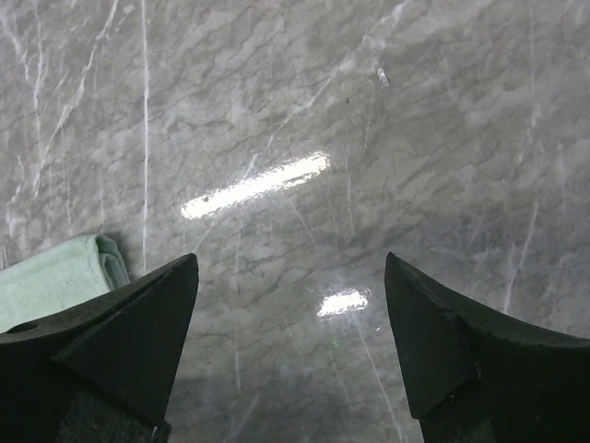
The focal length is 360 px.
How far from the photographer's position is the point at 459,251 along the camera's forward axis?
18.7 centimetres

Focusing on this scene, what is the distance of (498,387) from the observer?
62mm

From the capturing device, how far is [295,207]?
0.215 m

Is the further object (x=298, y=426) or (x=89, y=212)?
(x=89, y=212)

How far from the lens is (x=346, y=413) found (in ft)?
0.719

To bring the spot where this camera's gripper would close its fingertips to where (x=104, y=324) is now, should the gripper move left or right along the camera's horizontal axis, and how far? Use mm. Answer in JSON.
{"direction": "left", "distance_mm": 39}

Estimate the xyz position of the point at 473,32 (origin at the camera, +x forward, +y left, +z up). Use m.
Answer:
(0.174, -0.083, 0.091)

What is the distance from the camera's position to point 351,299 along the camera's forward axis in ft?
0.688

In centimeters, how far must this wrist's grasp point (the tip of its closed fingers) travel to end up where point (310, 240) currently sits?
6.6

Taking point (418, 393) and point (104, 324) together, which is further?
point (418, 393)

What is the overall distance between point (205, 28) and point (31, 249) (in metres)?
0.230

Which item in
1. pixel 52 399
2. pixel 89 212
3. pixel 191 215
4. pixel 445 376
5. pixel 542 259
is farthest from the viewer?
pixel 89 212

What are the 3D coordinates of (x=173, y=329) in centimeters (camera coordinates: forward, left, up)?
(12.1, 4.3, -3.7)

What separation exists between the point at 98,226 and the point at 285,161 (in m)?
0.158

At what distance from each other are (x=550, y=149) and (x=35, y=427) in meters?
0.207

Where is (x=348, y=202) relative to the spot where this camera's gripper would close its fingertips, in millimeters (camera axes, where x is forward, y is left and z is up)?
(54, -32, 28)

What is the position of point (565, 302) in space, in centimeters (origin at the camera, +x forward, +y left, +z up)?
(17.4, -12.8, -4.0)

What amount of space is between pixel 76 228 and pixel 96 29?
0.476ft

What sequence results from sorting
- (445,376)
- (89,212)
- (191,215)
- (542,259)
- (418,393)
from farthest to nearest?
(89,212) > (191,215) > (542,259) > (418,393) > (445,376)

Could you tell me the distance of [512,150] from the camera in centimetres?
17.4

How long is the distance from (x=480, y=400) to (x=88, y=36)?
307 millimetres

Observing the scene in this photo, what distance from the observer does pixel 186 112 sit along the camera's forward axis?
23.2cm

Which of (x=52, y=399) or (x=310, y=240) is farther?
(x=310, y=240)

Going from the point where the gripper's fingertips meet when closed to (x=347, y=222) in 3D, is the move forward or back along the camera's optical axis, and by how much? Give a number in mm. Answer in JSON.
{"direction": "forward", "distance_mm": 56}

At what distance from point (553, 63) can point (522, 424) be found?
16.9 centimetres

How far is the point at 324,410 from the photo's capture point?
0.224 m

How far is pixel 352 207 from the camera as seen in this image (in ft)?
0.667
